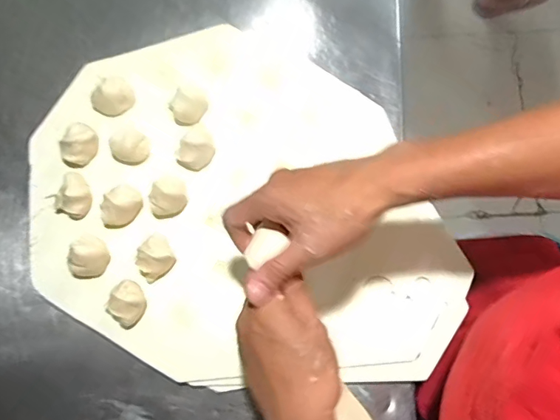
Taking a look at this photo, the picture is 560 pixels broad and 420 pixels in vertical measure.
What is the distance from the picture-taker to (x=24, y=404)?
539 millimetres

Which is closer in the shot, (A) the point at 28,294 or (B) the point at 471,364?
(B) the point at 471,364

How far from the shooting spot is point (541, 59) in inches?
57.51

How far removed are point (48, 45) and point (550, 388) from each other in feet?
2.221

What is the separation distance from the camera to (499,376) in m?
0.315

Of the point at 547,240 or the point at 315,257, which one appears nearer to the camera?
the point at 315,257

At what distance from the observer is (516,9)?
1.446m

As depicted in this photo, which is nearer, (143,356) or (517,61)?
(143,356)

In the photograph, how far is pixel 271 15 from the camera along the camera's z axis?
635mm

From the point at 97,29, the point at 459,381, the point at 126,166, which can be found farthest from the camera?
the point at 97,29

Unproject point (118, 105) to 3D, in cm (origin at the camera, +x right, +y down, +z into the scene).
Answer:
(-19.9, -12.9, 56.9)

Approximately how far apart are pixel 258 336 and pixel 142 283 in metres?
0.221

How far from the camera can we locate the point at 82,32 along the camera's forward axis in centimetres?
62.9

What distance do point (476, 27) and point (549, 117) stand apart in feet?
4.197

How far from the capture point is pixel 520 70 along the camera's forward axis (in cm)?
144.5

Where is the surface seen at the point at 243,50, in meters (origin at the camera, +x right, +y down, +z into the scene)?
(-0.048, -0.208, 0.604)

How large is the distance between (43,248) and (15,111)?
20.8cm

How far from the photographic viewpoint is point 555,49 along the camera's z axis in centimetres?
144.5

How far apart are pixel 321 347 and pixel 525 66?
141.8cm

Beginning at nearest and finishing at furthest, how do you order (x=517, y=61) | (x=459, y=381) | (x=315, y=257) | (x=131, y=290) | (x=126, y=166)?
(x=315, y=257), (x=459, y=381), (x=131, y=290), (x=126, y=166), (x=517, y=61)

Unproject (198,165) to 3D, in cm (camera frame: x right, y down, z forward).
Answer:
(-9.8, -5.3, 55.2)

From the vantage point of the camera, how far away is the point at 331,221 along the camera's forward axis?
13.75 inches

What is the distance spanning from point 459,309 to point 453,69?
3.841 feet
